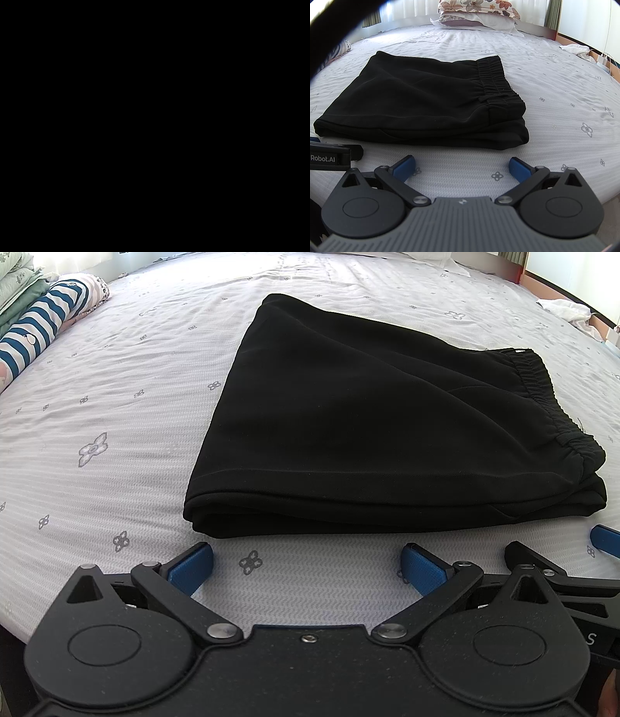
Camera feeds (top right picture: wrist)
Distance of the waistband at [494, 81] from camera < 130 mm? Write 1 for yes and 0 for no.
0
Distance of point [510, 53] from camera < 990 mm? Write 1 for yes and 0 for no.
1
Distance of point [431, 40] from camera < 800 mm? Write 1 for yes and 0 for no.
1
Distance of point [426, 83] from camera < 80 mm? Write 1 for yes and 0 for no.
0
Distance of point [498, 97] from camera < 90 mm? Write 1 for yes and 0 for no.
0
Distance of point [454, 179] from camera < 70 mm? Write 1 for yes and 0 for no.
0
